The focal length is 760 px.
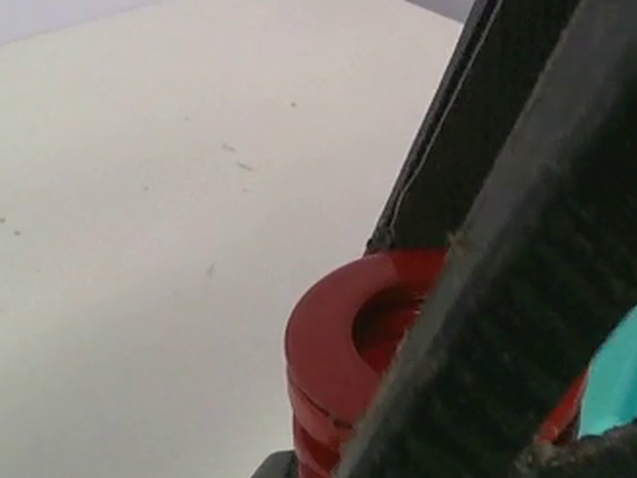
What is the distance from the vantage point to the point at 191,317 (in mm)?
367

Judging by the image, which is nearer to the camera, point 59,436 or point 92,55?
point 59,436

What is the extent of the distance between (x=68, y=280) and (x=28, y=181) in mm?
88

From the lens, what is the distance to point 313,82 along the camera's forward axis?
1.836 feet

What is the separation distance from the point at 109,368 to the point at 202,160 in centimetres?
16.5

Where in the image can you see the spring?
[366,341]

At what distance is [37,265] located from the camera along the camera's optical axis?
390 millimetres

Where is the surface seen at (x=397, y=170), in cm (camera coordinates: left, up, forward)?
(-5.0, 4.3, 47.7)

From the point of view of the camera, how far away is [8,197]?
431 mm

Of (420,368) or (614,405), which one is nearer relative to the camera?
(420,368)

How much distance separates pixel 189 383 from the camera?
0.337m

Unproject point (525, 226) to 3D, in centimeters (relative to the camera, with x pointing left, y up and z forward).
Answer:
(-1.1, 0.1, 3.9)

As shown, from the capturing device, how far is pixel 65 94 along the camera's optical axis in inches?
20.46

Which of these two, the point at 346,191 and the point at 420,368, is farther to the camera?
the point at 346,191

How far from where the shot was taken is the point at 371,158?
485mm

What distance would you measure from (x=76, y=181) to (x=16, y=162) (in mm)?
40

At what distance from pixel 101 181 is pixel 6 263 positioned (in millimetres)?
77

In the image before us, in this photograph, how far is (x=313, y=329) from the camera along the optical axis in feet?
0.264
